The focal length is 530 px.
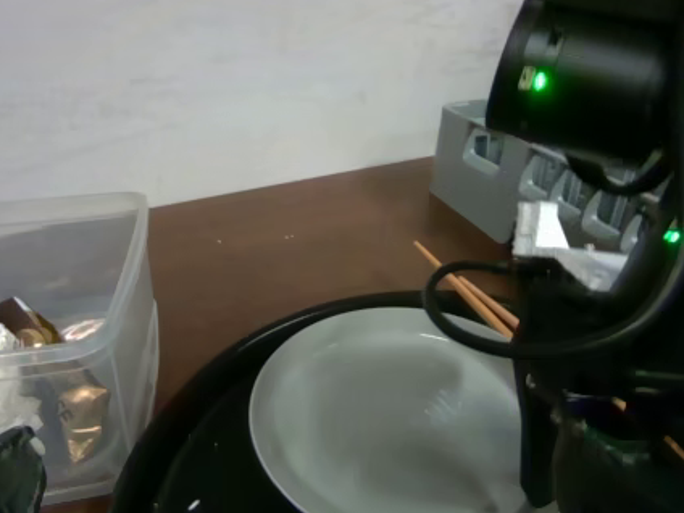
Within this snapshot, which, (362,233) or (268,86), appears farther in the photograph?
(268,86)

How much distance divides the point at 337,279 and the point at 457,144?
0.223 metres

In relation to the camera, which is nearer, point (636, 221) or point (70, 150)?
point (636, 221)

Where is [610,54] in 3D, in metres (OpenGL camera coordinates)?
(0.077, 0.059, -0.158)

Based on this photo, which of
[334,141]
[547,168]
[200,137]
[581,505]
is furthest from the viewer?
[334,141]

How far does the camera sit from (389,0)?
64.5 cm

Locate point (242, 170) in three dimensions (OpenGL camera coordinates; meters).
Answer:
(-0.124, 0.107, -0.647)

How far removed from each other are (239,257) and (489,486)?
0.315 metres

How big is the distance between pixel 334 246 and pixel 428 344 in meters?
0.185

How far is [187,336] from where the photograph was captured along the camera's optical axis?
40.2cm

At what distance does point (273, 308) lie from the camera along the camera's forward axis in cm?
43.8

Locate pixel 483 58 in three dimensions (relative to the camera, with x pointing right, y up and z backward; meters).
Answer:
(0.194, 0.273, -0.745)

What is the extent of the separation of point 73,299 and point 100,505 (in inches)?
7.67

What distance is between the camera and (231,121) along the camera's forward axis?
2.017ft

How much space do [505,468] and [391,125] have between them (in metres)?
0.518

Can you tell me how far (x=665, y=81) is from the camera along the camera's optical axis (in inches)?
6.05

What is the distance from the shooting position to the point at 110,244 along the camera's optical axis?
1.258 ft

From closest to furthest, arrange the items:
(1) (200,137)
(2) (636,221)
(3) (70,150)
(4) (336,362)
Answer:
(4) (336,362), (2) (636,221), (3) (70,150), (1) (200,137)

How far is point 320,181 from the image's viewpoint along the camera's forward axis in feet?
2.271

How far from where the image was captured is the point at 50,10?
0.484 meters

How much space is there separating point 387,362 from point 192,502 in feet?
0.519

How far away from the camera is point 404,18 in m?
0.663
